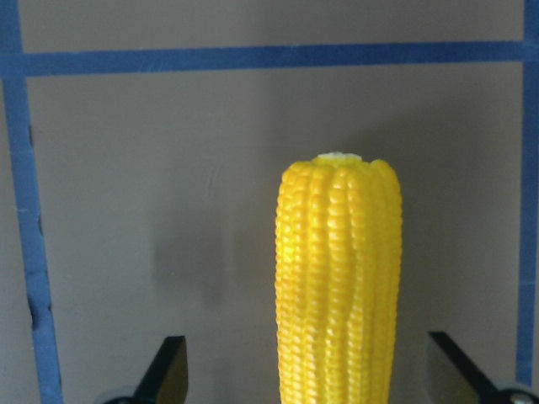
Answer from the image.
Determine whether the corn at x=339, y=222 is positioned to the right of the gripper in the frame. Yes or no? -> Yes
